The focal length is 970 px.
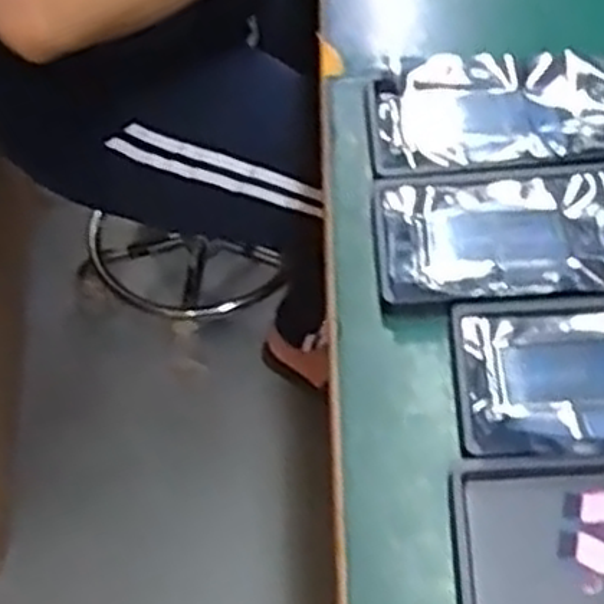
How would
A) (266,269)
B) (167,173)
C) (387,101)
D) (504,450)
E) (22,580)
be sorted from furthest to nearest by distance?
(266,269) > (22,580) > (167,173) > (387,101) > (504,450)

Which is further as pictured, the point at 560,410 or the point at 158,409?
the point at 158,409

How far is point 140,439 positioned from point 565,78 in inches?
33.87

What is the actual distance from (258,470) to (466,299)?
0.810m

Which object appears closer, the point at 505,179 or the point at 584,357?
the point at 584,357

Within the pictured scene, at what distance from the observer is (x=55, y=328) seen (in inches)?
53.60

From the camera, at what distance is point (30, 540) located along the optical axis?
4.182 feet

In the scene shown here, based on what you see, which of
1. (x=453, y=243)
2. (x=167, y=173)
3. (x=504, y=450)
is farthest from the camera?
(x=167, y=173)

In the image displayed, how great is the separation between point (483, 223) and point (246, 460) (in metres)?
0.789

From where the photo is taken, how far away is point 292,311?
1.309 m

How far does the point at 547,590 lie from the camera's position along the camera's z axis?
0.429 meters

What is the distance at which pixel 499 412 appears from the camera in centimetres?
48.4

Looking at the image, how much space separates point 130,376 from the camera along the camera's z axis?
4.381 feet

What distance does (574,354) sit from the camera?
0.501 m

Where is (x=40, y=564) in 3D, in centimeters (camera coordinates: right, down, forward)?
(-33.5, 33.8, 125.9)

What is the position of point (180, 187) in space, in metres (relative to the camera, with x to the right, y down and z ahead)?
(-0.119, -0.112, 0.981)

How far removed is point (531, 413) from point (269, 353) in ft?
2.813

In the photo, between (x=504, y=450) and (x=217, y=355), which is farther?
(x=217, y=355)

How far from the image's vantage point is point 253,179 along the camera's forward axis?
0.957 m

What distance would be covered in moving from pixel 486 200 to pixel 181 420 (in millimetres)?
827

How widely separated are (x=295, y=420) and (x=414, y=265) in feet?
2.515

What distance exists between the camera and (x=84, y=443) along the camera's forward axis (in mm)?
1318

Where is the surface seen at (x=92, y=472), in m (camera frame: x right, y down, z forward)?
(-0.277, 0.228, 1.306)
